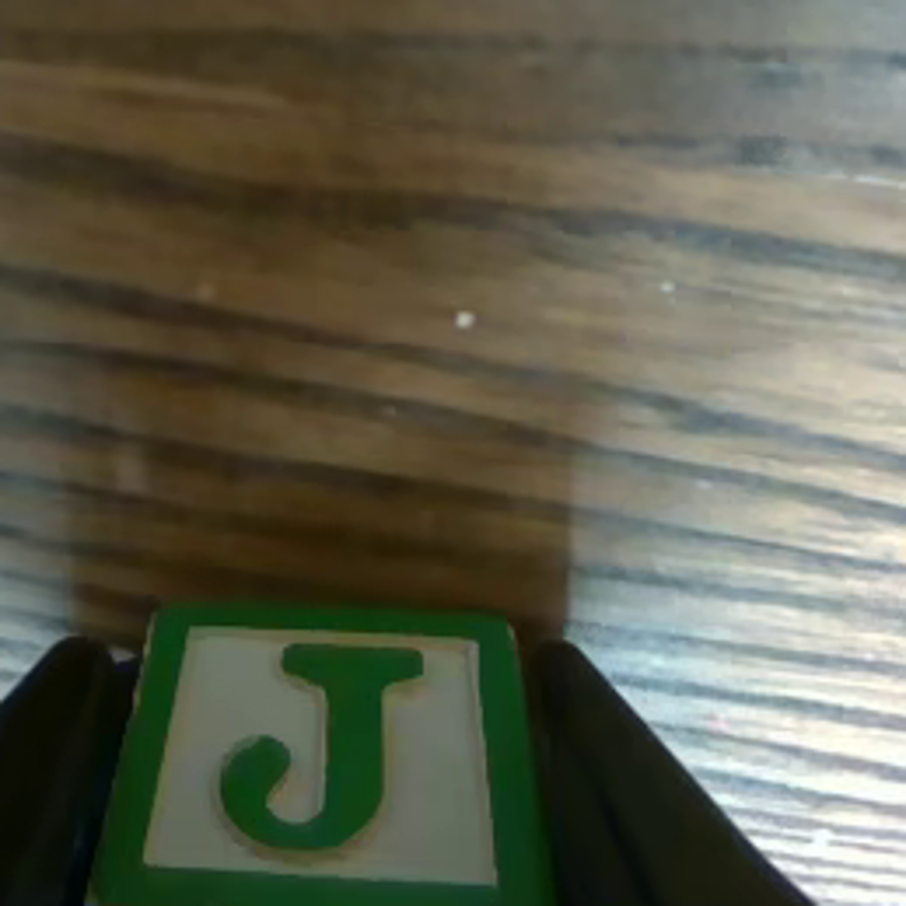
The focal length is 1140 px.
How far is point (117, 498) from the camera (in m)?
0.09
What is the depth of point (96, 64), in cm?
7.7
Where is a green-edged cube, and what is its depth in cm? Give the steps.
Position in the image: (327, 802)
Edges: (121, 765), (531, 769)
Apparent size = √((531 − 121)² + (769 − 765)²) = 410 px
Actual size ≈ 2.9 cm
Distance = focal length × actual size ÷ apparent size = 1140 × 2.9 ÷ 410 = 8.1 cm
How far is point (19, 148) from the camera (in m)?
0.08
